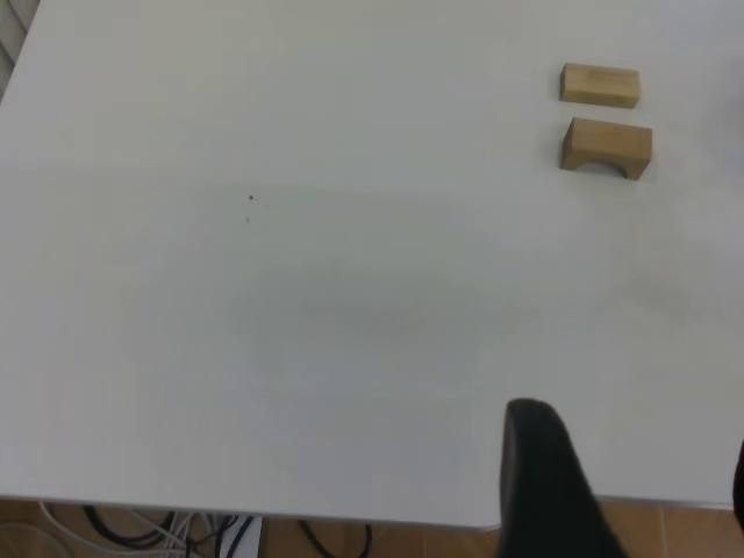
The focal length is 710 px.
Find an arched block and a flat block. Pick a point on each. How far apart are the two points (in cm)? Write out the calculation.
Arched block: pixel (605, 147), depth ≈ 54.7 cm
Flat block: pixel (601, 85), depth ≈ 59.5 cm
Offset across the image ≈ 6.1 cm
Depth offset = 59.5 - 54.7 = 4.8 cm
Distance = sqrt(offset across the image^2 + depth offset^2) = sqrt(6.1^2 + 4.8^2) = 7.8 cm
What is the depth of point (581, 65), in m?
0.60
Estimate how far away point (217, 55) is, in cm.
62.1
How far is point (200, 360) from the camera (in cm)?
49.4
